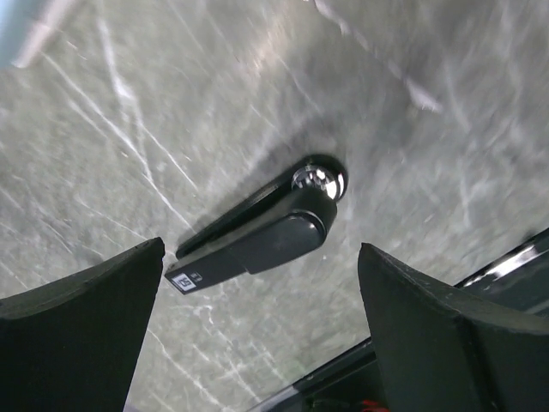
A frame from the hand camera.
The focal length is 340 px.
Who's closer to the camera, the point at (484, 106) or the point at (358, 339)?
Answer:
It's the point at (484, 106).
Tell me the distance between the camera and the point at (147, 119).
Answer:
It's about 22.7 centimeters away.
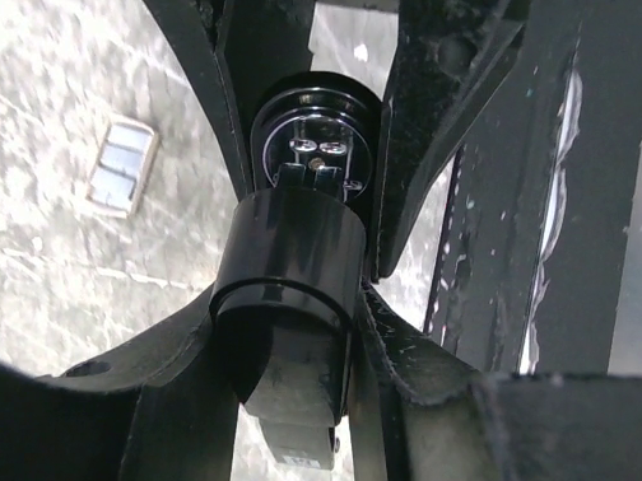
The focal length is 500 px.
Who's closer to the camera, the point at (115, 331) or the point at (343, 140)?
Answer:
It's the point at (343, 140).
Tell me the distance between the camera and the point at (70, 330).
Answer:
It's about 31.9 centimeters away.
